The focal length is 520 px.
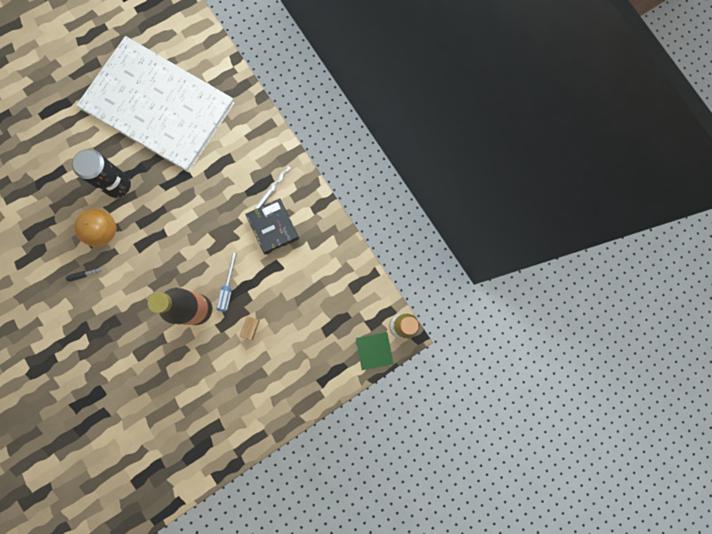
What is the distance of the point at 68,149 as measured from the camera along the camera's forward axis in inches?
40.18

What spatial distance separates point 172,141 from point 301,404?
56.4 centimetres

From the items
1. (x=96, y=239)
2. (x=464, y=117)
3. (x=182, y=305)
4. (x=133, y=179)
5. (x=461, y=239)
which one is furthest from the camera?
(x=461, y=239)

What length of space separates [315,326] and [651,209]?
60.0 centimetres

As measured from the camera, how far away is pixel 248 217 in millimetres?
996

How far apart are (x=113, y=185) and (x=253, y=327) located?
0.362 metres

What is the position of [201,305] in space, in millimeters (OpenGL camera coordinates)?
(-269, -67, -910)

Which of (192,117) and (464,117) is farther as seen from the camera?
(464,117)

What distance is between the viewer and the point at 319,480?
1.650m

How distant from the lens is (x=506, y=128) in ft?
3.287

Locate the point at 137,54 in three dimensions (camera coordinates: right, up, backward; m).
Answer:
(-0.431, 0.419, -1.031)

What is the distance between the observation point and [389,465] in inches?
65.68

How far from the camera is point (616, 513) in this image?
169.1 cm

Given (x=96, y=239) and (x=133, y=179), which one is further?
(x=133, y=179)

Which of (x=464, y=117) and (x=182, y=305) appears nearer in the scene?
(x=182, y=305)

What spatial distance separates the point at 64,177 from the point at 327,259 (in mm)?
533

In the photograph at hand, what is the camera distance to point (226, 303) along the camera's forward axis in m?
0.986

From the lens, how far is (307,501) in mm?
1640

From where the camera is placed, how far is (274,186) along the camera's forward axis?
40.45 inches

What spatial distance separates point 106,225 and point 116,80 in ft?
0.975

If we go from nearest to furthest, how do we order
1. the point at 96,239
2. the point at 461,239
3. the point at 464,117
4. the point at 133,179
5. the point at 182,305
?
1. the point at 182,305
2. the point at 96,239
3. the point at 133,179
4. the point at 464,117
5. the point at 461,239

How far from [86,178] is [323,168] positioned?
974mm

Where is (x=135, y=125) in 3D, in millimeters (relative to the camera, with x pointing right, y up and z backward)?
(-427, 273, -1013)
